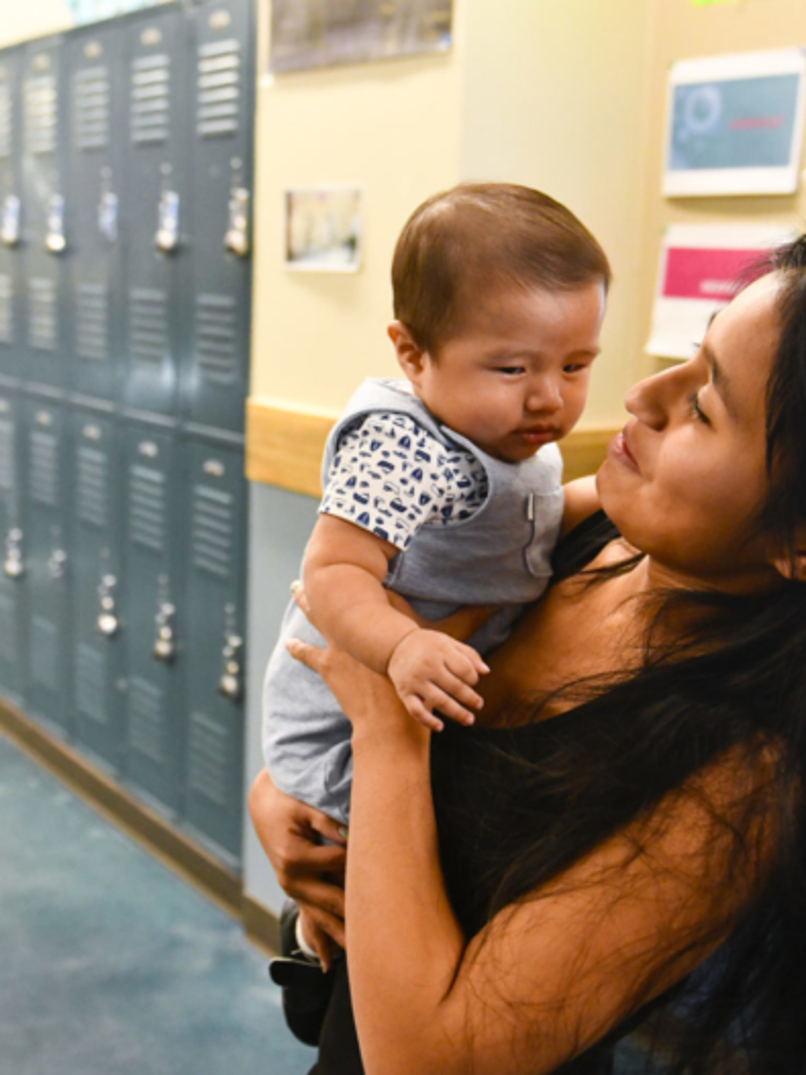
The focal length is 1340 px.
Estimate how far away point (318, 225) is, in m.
2.515
